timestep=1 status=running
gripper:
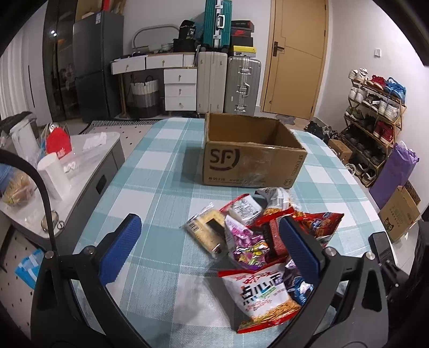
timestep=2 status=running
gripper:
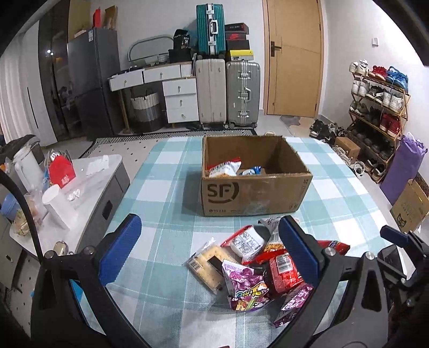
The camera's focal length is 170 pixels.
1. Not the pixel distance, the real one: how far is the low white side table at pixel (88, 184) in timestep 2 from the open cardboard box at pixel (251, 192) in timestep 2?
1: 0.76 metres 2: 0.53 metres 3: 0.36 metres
1: 0.76 metres
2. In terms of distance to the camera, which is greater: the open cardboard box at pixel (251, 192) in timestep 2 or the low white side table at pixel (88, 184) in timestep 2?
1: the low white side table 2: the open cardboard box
1: the low white side table
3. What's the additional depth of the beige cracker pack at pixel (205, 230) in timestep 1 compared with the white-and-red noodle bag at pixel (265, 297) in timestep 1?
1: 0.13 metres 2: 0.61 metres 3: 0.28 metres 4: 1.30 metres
1: 0.13 metres
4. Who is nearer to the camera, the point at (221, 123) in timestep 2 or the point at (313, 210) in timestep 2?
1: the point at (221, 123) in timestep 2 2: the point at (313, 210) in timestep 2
2: the point at (313, 210) in timestep 2
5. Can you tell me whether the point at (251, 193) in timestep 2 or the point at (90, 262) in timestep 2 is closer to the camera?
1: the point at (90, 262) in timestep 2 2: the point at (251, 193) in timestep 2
1: the point at (90, 262) in timestep 2
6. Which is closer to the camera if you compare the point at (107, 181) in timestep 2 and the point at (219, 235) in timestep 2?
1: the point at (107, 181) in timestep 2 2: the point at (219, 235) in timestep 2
2: the point at (219, 235) in timestep 2
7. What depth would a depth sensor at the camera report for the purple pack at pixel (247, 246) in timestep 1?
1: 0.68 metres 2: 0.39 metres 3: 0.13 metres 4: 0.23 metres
4: 0.23 metres
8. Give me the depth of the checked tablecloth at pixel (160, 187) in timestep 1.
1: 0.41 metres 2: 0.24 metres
1: 0.41 metres
